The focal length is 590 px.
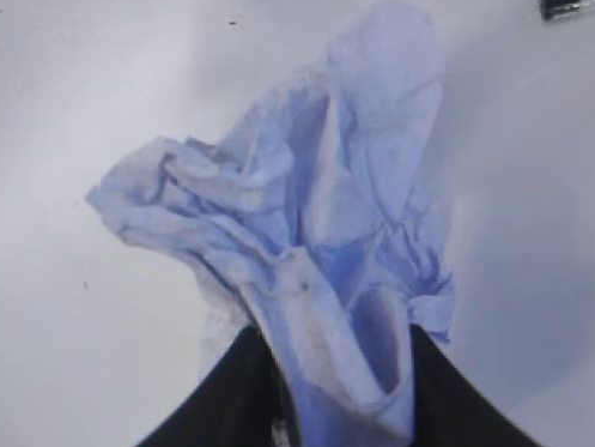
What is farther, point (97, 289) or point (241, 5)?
point (97, 289)

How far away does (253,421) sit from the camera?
0.095 meters

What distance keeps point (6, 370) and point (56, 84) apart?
0.108m

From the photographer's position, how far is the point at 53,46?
0.641 feet

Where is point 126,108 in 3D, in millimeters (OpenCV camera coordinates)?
(-55, -37, 194)

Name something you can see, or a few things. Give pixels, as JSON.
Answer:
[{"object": "waste paper", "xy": [308, 230]}]

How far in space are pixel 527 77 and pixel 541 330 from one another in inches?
3.05

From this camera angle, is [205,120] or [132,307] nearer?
[205,120]

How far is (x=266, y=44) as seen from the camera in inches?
7.09

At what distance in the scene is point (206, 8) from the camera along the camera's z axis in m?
0.182

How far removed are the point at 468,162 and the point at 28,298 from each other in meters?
0.160

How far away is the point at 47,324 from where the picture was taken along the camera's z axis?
218mm

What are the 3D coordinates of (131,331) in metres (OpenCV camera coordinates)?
(-0.058, 0.038, 0.211)

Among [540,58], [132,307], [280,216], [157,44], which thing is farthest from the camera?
[132,307]

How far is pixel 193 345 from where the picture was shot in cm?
20.8

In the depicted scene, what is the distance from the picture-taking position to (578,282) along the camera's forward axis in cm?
17.5

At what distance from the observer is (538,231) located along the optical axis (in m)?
0.174

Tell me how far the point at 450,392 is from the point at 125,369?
155mm
